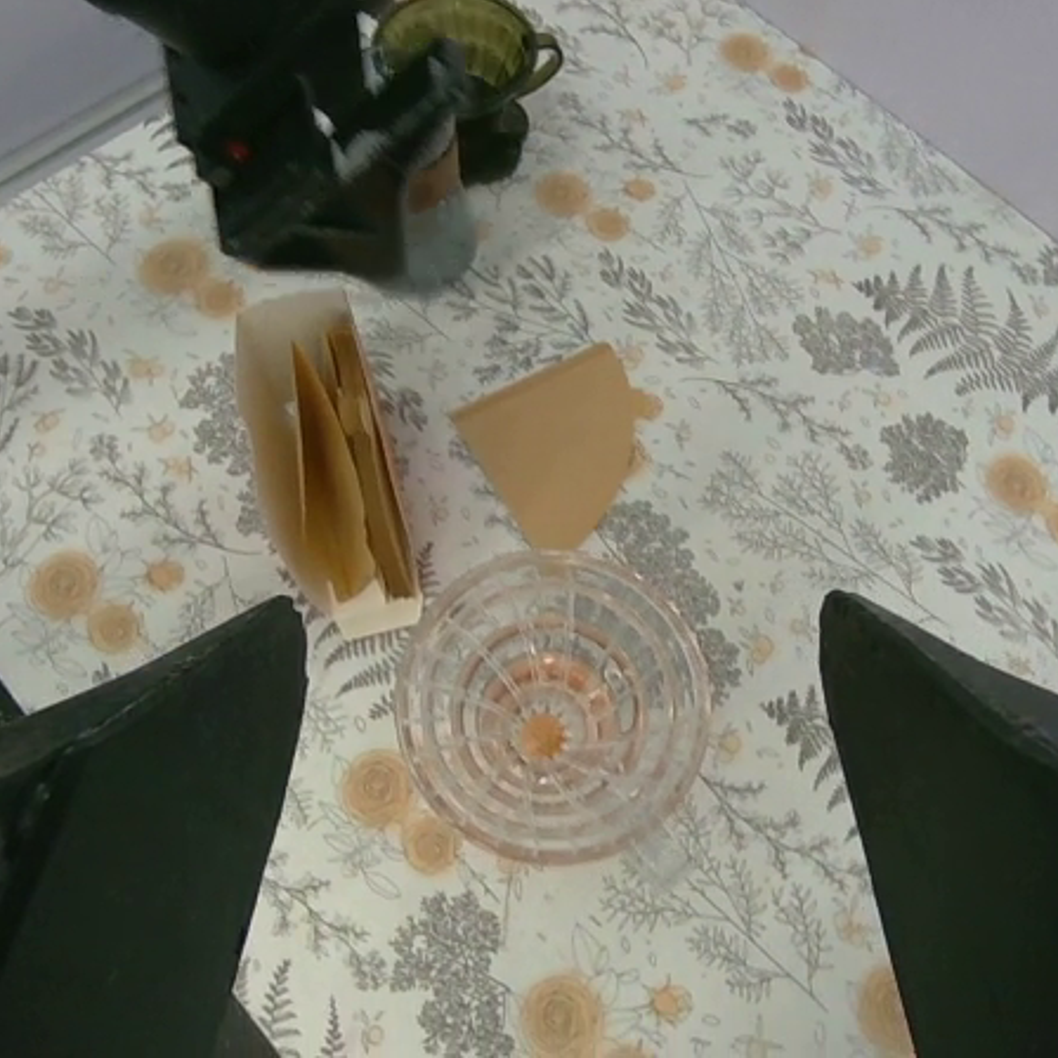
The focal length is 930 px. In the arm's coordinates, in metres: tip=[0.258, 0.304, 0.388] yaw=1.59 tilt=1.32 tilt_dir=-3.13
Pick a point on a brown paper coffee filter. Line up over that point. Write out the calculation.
Brown paper coffee filter: pixel (551, 438)
Going straight down, the gripper lands at: (543, 797)
Error right in the picture ≈ 0.005 m
Error up in the picture ≈ 0.236 m
Picture right, in the arm's axes = (cos(yaw), sin(yaw)) = (cos(1.59), sin(1.59)) = (-0.019, 1.000)
Picture up, in the arm's axes = (-sin(yaw), cos(yaw)) = (-1.000, -0.019)
Move = error right × picture right + error up × picture up = 0.005 × (-0.019, 1.000) + 0.236 × (-1.000, -0.019) = (-0.236, 0.001) m
New position = tip + move = (0.258, 0.304) + (-0.236, 0.001) = (0.022, 0.305) m
Distance to move = √((-0.236)² + 0.001²) = 0.236 m
Lined up before moving (within 0.02 m)? 0.236 ≥ 0.02, so no
